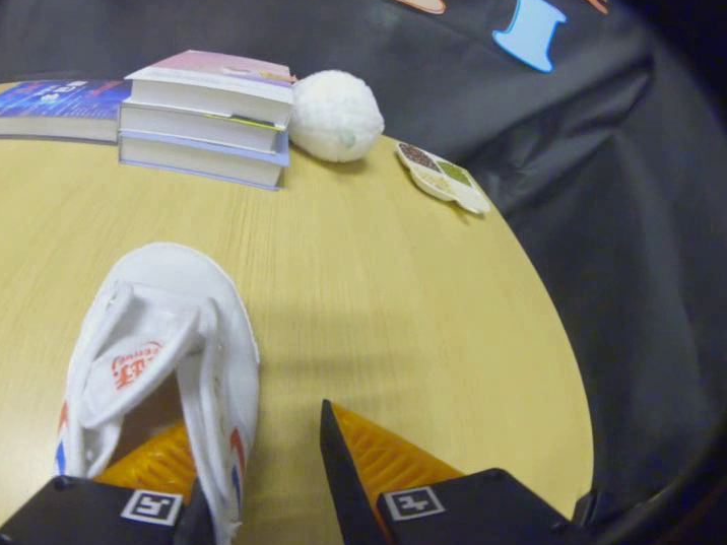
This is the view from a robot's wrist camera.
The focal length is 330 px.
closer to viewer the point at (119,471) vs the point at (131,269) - the point at (119,471)
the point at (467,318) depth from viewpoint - 300 millimeters
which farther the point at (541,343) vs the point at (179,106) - the point at (541,343)
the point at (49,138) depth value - 214 millimeters
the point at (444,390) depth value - 223 millimeters
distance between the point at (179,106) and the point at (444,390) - 350 millimeters
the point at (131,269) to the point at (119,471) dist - 120 millimeters
